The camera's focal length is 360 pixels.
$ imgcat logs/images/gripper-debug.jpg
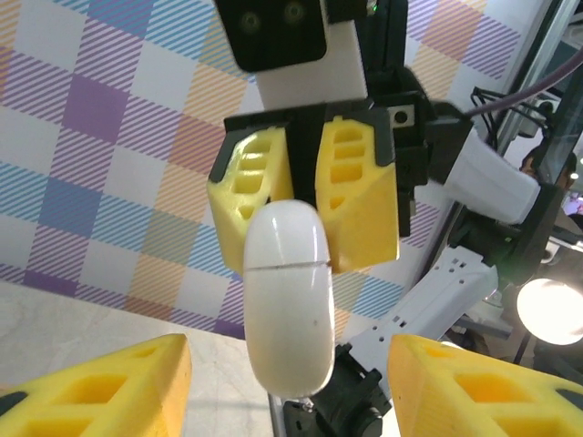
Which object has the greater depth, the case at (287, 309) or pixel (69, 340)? pixel (69, 340)
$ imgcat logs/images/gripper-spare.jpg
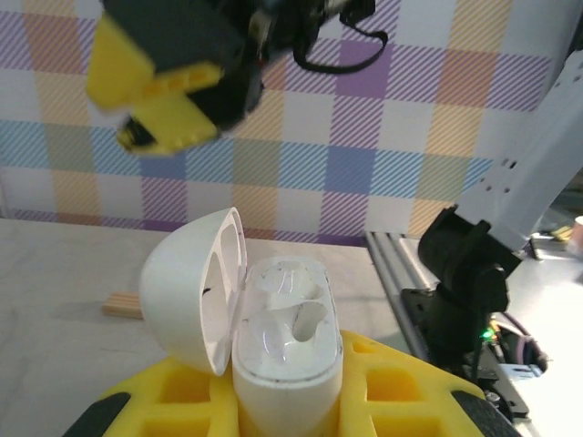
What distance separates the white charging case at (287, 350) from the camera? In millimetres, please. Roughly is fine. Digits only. 63
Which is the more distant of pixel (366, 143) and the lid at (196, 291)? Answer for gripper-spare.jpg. pixel (366, 143)
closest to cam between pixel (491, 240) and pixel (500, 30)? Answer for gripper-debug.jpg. pixel (491, 240)
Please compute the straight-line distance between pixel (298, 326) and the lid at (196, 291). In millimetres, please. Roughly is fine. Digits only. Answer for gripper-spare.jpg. 22
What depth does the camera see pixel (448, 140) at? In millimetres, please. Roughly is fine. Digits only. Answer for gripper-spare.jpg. 643
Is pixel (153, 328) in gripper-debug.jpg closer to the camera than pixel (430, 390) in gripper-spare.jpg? No.
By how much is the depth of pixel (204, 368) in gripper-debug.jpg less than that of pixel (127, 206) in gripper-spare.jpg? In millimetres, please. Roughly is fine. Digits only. 171
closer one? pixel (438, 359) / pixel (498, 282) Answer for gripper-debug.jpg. pixel (438, 359)
